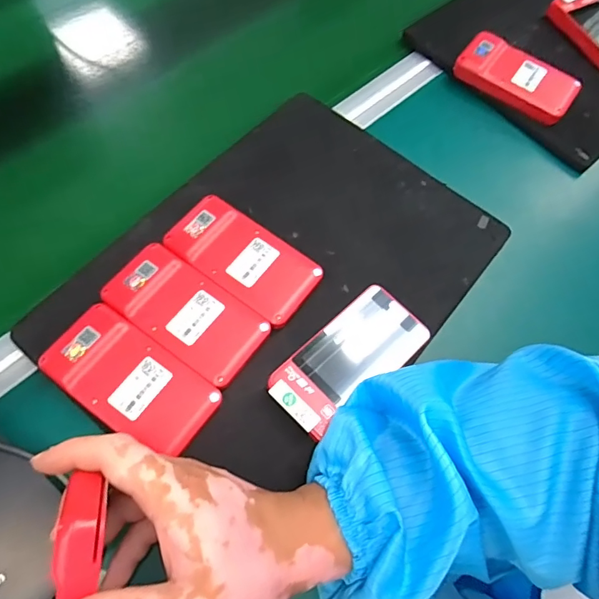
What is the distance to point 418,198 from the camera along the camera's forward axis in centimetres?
41.9

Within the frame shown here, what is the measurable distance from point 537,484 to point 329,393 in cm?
13.7

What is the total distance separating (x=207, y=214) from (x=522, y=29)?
43.6 centimetres

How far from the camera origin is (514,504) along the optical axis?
24.7 centimetres

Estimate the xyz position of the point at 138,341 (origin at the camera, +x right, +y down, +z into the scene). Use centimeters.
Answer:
(-11.6, 3.0, 33.1)

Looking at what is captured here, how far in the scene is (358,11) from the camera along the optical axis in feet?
3.971

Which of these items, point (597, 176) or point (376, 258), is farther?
point (597, 176)

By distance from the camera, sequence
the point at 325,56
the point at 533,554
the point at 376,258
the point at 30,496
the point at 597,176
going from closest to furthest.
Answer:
the point at 533,554
the point at 30,496
the point at 376,258
the point at 597,176
the point at 325,56

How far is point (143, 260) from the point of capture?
0.356 metres

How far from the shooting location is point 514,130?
1.537 ft

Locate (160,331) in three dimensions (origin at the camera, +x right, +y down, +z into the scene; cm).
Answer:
(-10.1, 2.4, 33.5)

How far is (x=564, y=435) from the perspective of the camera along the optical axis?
0.262 m

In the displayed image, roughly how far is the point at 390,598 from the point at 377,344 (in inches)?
6.39

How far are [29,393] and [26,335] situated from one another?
0.043 metres

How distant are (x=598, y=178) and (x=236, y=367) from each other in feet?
1.309

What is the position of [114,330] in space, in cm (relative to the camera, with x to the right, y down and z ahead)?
(-13.3, 2.3, 33.2)

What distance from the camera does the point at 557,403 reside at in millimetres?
276

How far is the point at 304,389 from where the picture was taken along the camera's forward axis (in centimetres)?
32.0

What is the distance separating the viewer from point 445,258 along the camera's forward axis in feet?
1.303

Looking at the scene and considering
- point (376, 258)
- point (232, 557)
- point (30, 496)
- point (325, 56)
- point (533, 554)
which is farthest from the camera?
point (325, 56)

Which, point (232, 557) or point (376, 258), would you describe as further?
point (376, 258)

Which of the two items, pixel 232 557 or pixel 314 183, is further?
pixel 314 183

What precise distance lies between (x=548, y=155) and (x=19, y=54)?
1.999 feet
